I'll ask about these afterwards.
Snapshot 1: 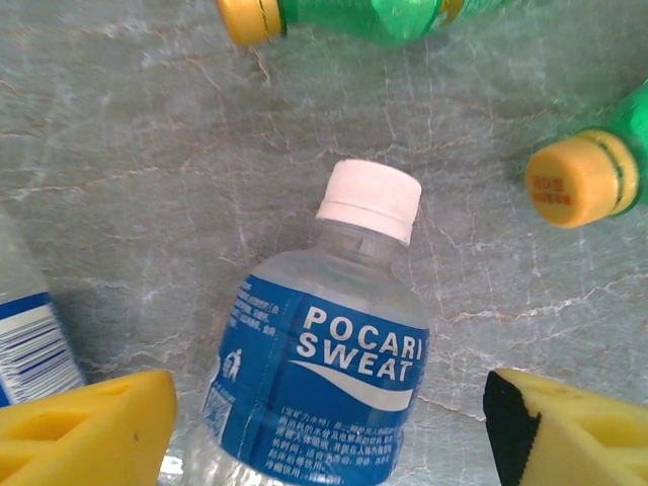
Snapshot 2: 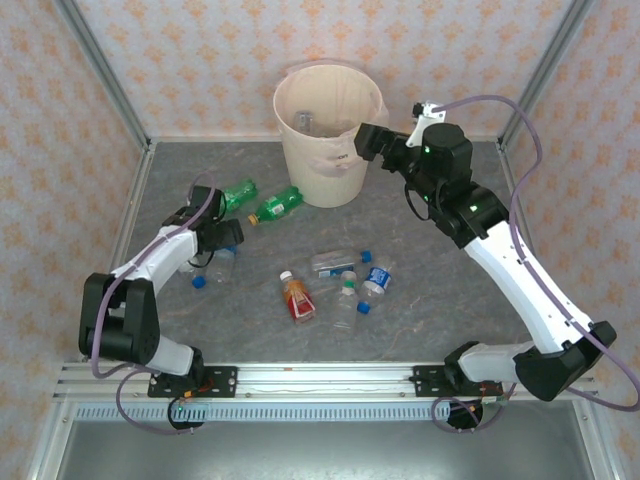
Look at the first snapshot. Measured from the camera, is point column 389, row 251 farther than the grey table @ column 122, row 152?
no

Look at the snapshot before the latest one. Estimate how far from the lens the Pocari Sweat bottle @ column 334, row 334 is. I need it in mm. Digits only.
99

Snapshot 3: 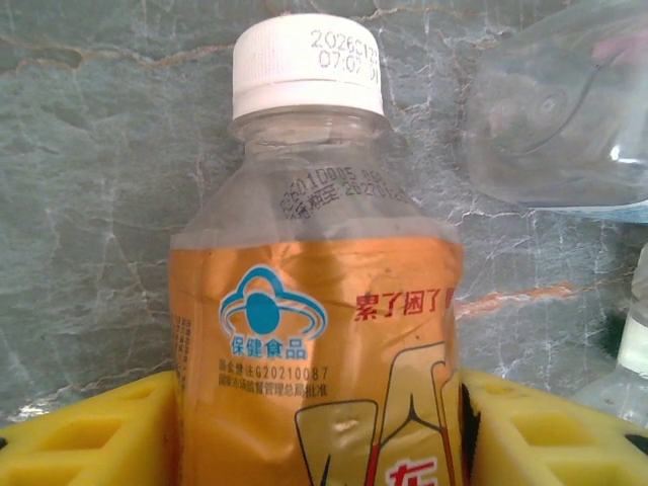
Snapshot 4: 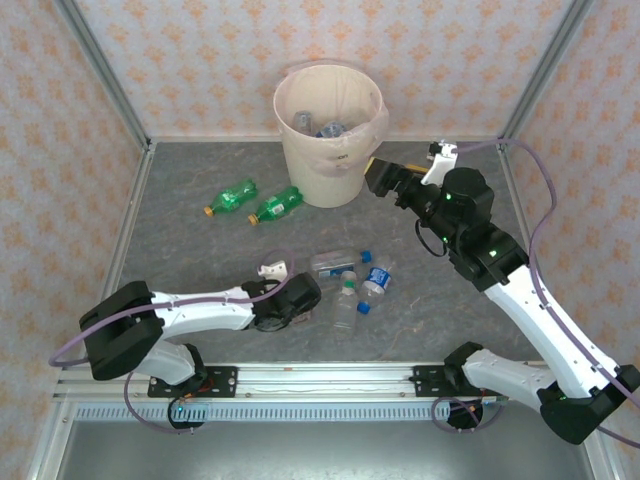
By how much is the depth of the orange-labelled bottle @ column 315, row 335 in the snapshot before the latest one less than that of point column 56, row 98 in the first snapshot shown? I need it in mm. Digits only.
92

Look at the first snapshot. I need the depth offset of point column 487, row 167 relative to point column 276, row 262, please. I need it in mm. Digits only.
50

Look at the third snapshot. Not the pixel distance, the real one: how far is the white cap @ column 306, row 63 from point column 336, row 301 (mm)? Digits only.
48

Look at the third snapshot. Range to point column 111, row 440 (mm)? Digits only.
63

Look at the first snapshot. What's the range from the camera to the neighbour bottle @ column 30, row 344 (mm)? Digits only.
117

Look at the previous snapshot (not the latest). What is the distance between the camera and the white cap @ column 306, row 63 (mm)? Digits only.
79

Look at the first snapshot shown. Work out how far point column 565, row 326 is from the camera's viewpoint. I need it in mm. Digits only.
169

